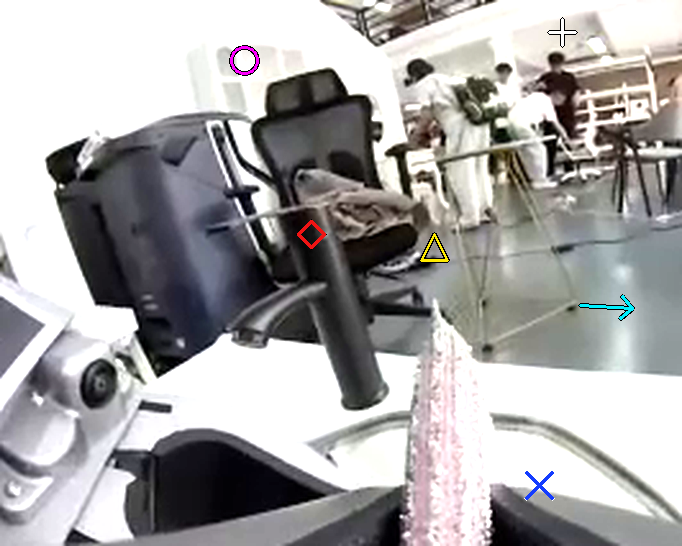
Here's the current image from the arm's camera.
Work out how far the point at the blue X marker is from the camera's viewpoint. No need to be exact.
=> 0.19 m
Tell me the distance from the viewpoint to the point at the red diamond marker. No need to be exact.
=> 0.30 m
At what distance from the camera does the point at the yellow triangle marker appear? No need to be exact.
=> 2.70 m
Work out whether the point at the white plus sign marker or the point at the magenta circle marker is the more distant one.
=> the point at the white plus sign marker
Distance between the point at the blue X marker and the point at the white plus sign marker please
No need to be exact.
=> 6.00 m
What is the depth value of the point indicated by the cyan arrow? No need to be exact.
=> 1.13 m
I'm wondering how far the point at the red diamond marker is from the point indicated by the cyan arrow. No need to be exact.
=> 1.35 m
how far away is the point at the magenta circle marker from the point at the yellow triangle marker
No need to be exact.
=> 2.00 m
